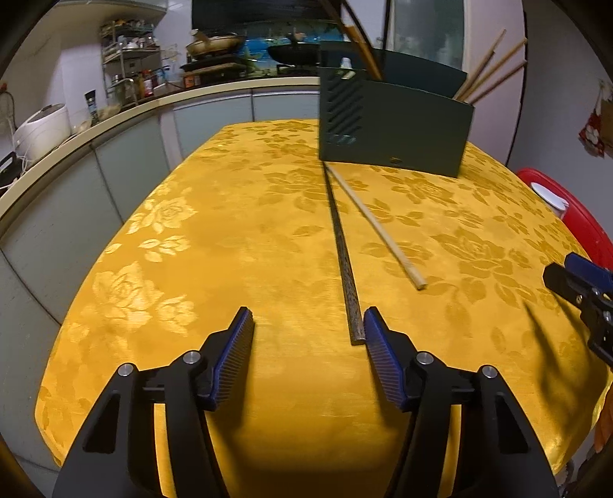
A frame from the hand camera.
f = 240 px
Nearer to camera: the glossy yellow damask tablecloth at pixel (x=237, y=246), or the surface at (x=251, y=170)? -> The glossy yellow damask tablecloth at pixel (x=237, y=246).
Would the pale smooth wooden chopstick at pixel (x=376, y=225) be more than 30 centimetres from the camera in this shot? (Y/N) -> N.
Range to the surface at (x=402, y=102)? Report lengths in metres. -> 0.223 metres.
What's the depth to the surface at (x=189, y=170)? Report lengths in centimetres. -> 29.2 centimetres.
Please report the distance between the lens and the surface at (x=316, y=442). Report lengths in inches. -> 3.1 inches.
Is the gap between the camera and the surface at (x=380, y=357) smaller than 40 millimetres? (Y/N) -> N.
